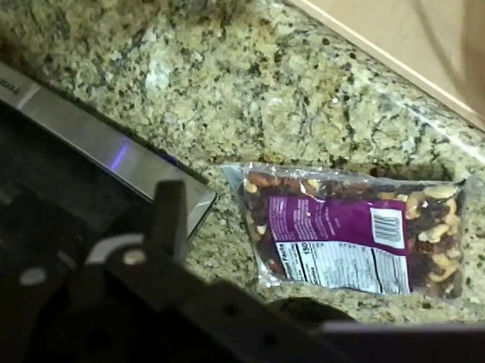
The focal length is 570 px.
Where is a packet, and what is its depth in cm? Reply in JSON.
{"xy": [338, 236], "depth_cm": 49.4}
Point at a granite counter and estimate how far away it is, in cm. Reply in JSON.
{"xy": [203, 39], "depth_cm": 48.5}
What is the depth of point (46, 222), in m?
0.47
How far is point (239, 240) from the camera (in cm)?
59.7
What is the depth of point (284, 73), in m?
0.47
